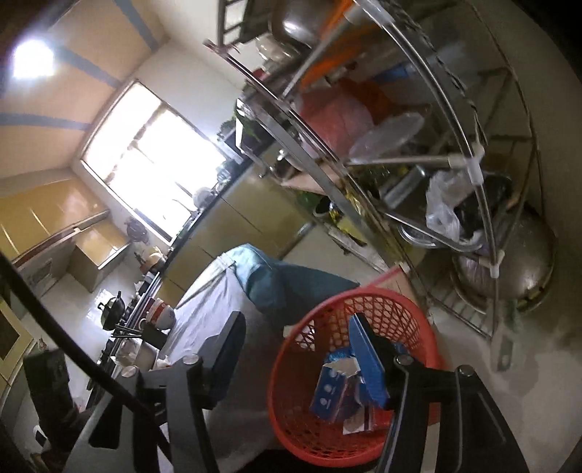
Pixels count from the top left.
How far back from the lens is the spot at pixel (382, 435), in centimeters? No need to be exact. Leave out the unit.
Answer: 22
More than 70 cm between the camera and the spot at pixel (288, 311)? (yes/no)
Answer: No.
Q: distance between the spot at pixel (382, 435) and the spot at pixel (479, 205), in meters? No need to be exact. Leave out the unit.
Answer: 0.33
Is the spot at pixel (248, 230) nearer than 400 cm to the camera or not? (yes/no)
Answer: Yes.
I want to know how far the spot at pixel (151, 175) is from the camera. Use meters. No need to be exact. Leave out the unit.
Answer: 1.92
